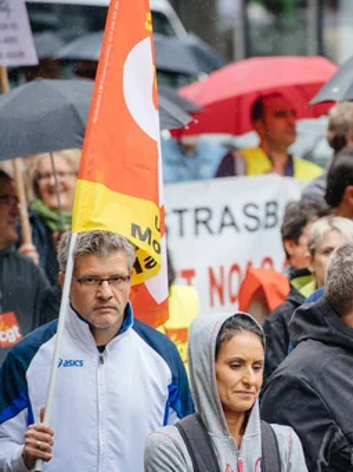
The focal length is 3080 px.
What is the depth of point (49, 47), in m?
25.61
